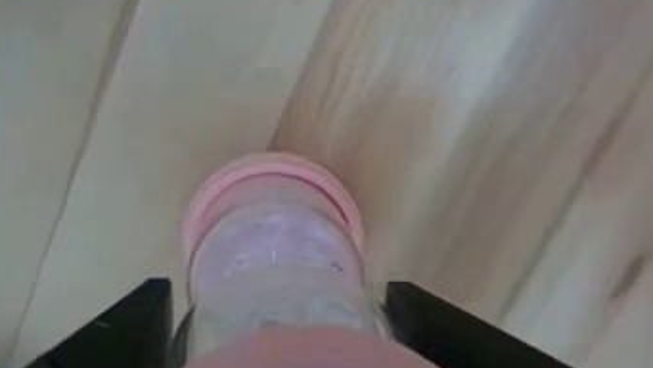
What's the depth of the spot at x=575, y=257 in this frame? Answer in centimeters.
17.7
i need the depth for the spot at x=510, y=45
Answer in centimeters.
16.2
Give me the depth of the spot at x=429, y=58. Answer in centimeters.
16.1
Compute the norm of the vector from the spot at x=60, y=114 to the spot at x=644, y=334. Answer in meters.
0.167
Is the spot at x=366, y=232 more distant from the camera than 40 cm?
no
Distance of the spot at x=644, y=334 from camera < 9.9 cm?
no
